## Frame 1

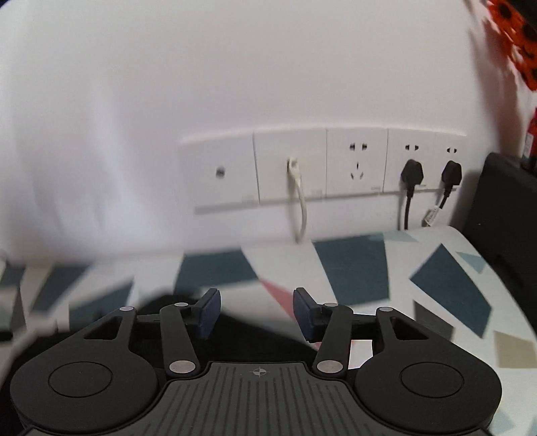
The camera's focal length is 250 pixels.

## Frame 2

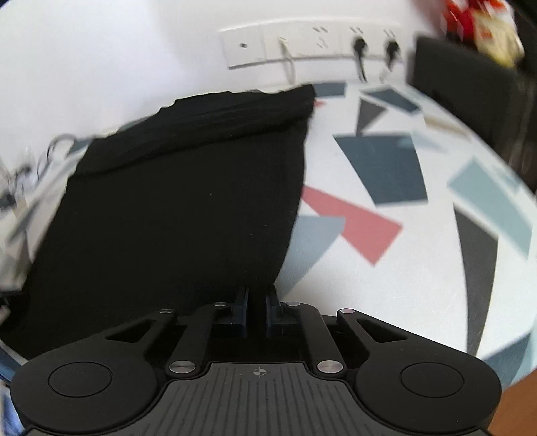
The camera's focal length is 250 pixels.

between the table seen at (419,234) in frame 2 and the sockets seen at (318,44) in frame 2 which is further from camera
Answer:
sockets
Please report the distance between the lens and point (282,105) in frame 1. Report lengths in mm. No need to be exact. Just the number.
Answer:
255
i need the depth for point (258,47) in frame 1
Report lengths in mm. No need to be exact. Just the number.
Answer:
215
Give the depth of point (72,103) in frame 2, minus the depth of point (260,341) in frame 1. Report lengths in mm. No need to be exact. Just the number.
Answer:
231
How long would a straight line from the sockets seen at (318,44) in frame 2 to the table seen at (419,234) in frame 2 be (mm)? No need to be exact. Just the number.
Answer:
478
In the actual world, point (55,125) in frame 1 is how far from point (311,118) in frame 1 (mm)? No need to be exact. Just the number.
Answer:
334
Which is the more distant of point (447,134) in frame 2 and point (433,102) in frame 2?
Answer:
point (433,102) in frame 2
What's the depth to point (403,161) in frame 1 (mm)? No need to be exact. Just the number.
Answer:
293
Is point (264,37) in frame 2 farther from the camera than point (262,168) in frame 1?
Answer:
yes
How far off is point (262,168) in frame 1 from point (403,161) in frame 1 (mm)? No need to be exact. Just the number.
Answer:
193
